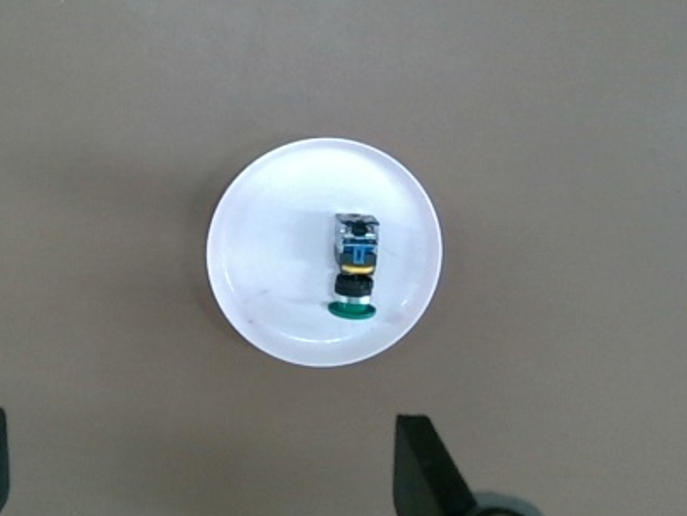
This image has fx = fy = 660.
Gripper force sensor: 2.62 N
How far do I need to slide sideways to line up with the white plate at (264,221)? Right: 1.0 in
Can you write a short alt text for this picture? A small push-button switch with a green cap lies on a round white plate on a plain brownish surface.
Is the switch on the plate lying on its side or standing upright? Lying on its side
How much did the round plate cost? I can't tell the plate's price from a photo.
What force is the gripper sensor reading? 2.62 N
